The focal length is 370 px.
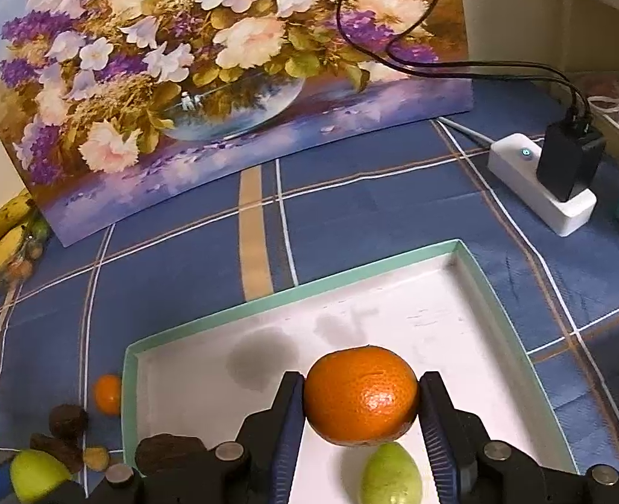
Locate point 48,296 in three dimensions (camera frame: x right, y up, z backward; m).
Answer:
(-0.354, -0.048, -0.404)

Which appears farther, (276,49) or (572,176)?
(276,49)

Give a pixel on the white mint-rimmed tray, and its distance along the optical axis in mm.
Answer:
(481, 289), 246 mm

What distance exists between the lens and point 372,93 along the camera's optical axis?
393 mm

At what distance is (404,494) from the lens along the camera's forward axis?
0.541 feet

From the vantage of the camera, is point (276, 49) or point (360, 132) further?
point (360, 132)

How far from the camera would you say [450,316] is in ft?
0.85

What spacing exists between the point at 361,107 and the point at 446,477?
40.0 cm

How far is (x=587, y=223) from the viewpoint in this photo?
27.5 centimetres

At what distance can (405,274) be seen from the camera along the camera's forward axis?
0.28m

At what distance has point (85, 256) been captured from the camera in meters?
0.43

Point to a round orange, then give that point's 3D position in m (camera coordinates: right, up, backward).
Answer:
[361,404], at (0.014, -0.042, -0.096)

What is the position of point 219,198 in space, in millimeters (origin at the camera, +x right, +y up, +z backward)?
(-104, 61, -412)

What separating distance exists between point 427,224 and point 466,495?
279mm

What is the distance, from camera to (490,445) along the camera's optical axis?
0.07m

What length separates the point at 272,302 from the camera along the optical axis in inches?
11.06

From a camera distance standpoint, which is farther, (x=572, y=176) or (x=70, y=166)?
(x=70, y=166)

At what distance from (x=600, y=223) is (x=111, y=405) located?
18.62 inches

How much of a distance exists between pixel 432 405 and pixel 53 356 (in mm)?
423
